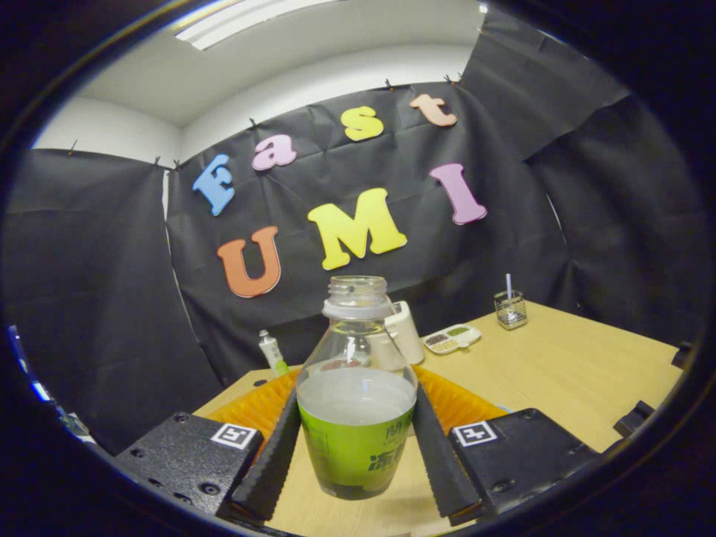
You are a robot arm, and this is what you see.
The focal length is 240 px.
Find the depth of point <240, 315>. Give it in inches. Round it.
36 inches or so.
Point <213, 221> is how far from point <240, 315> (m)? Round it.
About 0.52 meters.
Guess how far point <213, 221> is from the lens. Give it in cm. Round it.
Somewhere near 97 centimeters.
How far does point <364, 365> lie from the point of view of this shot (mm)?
Roughly 100 millimeters.
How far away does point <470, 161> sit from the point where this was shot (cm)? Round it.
It's roughly 87 centimeters from the lens.
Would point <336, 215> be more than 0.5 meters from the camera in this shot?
Yes.
